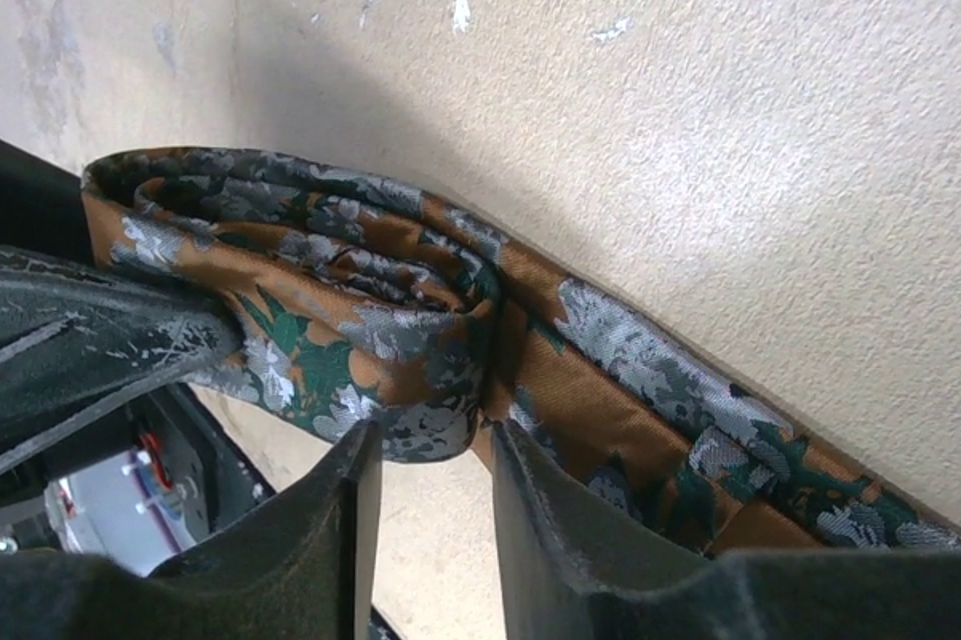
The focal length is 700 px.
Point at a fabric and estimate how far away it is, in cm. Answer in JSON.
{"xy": [418, 325], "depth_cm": 13.4}
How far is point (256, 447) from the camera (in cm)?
32.2
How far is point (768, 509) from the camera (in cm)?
11.6
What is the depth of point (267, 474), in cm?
32.6
